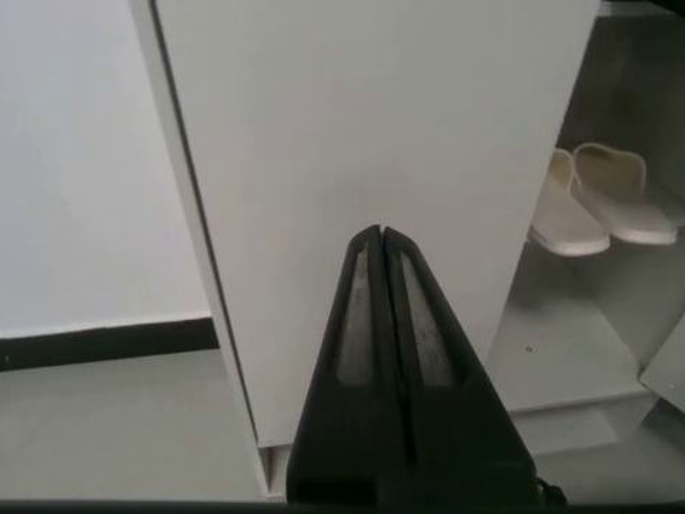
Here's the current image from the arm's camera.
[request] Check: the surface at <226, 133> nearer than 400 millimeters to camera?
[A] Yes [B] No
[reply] [A] Yes
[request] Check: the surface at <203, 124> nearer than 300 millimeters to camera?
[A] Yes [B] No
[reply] [A] Yes
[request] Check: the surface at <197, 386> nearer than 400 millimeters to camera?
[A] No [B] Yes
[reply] [A] No
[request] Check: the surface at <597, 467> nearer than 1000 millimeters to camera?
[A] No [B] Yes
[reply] [B] Yes
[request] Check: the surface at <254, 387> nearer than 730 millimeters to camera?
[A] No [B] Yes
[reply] [B] Yes
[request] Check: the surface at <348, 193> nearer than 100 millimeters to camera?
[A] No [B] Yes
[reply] [A] No
